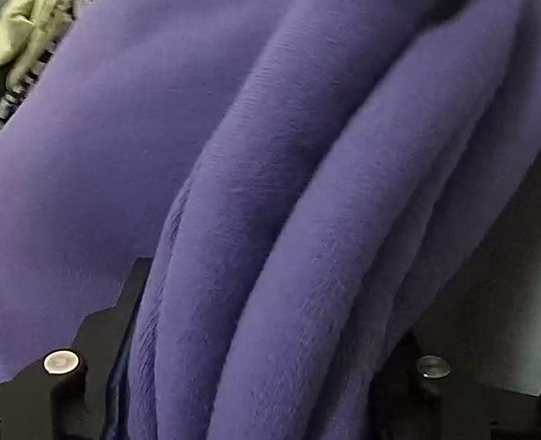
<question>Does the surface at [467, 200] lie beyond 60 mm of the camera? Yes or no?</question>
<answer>Yes</answer>
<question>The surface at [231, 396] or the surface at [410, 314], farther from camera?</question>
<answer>The surface at [410, 314]</answer>
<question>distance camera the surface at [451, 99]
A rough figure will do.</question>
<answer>77 mm</answer>
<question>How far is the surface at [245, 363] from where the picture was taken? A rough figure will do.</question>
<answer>71 mm</answer>
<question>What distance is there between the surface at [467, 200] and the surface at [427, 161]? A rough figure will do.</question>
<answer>25 mm</answer>
